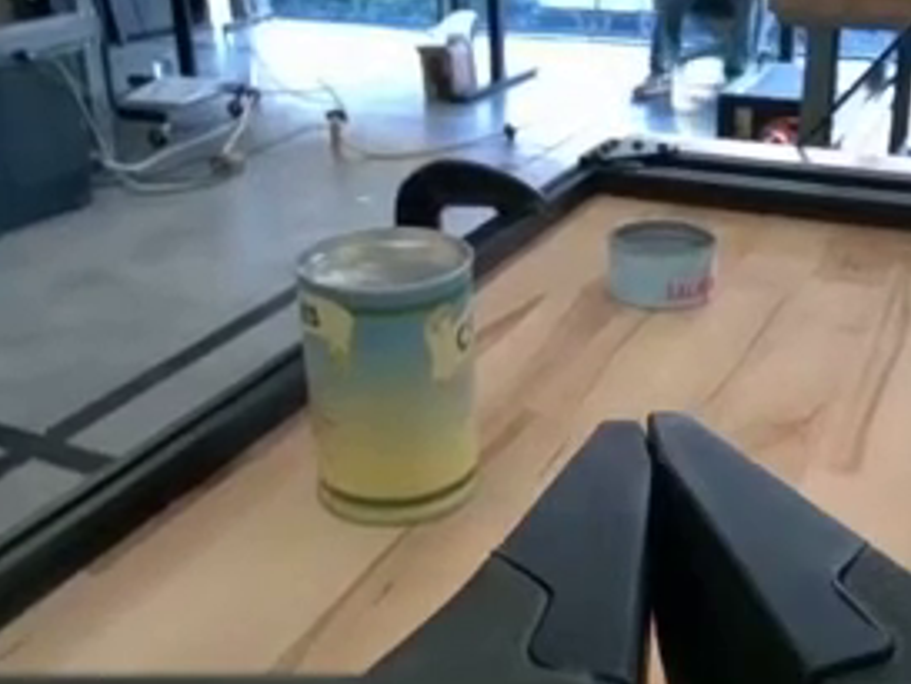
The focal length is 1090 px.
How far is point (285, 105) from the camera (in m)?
4.62
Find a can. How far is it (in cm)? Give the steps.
Pixel: (385, 278)
Edge pixels: (384, 232), (390, 522)
Span in the image = √((390 − 384)² + (522 − 232)²) = 290 px
True span ≈ 11.3 cm
Depth = focal length × true span / span in the image = 1090 × 11.3 / 290 = 42.5 cm
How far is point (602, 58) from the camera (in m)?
4.92
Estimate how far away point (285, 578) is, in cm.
38.9
